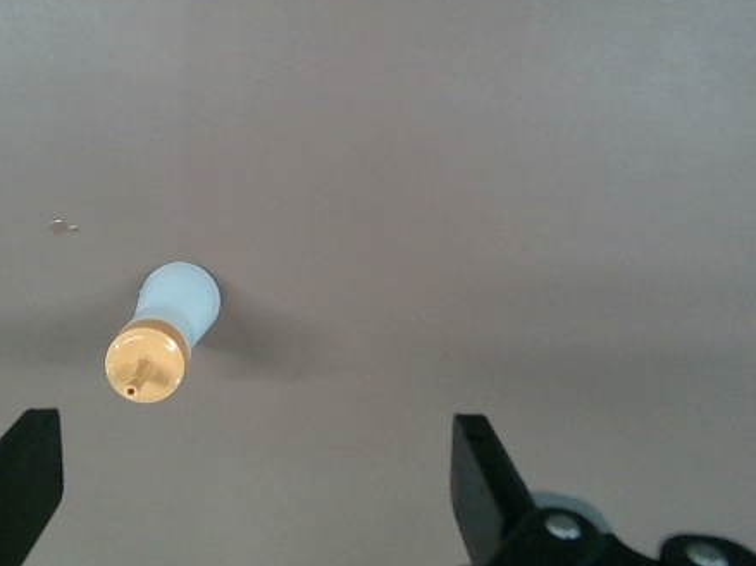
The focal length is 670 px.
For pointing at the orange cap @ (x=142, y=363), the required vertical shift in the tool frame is down.
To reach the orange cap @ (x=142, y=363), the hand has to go left.
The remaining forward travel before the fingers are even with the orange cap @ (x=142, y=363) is 27cm.
